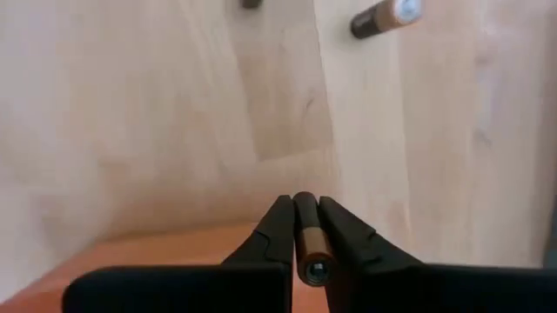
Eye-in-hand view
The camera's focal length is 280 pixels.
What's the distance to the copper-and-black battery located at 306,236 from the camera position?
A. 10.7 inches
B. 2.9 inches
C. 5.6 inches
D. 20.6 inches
B
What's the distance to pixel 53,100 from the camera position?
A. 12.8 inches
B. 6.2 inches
B
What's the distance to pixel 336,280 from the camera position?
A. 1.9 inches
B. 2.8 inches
B
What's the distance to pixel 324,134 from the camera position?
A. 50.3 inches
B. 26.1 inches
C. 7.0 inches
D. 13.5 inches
C
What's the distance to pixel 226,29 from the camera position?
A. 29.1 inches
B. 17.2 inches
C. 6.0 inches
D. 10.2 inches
C
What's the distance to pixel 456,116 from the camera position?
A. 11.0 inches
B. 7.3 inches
B
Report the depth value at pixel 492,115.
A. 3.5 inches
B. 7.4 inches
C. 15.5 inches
B
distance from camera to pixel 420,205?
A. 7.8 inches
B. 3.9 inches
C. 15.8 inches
A
